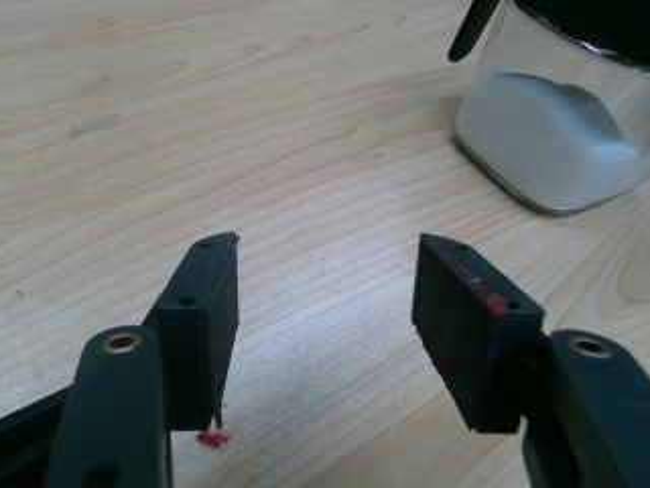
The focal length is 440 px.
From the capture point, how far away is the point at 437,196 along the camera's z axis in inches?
7.72

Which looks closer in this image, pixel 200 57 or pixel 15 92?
pixel 15 92

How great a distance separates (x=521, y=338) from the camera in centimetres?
7.3

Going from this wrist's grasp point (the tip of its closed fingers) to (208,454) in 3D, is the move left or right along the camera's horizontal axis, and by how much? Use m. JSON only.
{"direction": "left", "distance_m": 0.030}

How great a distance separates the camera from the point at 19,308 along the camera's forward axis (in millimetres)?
131

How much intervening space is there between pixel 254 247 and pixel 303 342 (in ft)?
0.138

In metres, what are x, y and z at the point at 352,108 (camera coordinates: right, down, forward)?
(0.014, -0.070, 0.232)

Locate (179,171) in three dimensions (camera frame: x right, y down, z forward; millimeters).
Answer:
(-62, -31, 182)

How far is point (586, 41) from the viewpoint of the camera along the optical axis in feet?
0.537

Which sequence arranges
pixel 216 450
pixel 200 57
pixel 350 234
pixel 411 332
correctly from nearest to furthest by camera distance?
pixel 216 450 < pixel 411 332 < pixel 350 234 < pixel 200 57

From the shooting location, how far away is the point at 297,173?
19.2 cm

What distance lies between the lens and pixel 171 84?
8.80 inches

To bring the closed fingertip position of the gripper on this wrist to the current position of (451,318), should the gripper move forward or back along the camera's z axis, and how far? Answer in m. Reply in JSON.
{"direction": "back", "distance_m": 0.027}

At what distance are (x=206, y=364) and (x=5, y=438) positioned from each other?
0.097 feet

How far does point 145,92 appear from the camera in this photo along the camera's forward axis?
0.216 meters

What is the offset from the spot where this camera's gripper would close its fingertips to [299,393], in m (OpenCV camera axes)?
(-0.007, 0.036, 0.015)

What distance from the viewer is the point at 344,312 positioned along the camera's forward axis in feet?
0.491

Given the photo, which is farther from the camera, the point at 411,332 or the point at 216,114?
the point at 216,114

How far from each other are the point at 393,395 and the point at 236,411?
0.152 ft

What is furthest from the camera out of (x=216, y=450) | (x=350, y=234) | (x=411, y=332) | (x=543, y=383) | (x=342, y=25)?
(x=342, y=25)

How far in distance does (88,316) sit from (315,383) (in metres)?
0.074

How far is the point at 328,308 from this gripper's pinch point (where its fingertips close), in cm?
3.8

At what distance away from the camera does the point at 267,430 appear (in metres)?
0.120

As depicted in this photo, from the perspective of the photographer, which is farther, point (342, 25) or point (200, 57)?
point (342, 25)

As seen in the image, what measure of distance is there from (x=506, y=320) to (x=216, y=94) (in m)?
0.195

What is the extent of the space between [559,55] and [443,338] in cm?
13.6

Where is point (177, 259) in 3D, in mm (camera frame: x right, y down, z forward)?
(-52, 5, 153)
